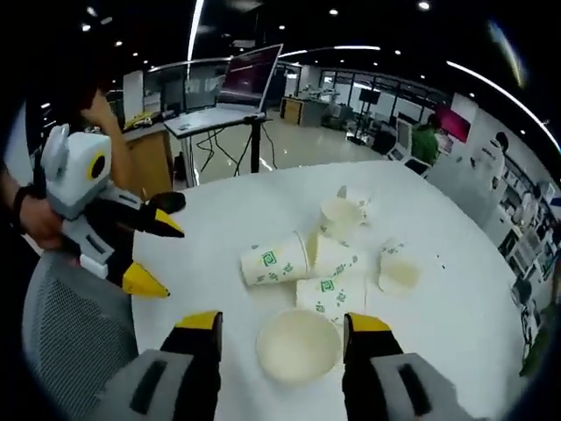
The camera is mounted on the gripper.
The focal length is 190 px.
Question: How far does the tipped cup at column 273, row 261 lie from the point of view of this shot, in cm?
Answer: The camera is 23 cm from the tipped cup at column 273, row 261.

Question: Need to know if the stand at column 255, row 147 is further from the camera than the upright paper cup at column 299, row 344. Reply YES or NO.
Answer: YES

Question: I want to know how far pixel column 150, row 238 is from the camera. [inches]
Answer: 12 in from the camera.

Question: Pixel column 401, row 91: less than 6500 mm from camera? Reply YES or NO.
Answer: YES

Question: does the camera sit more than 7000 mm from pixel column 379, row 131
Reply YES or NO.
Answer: NO

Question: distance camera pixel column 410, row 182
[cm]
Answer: It's about 66 cm away.

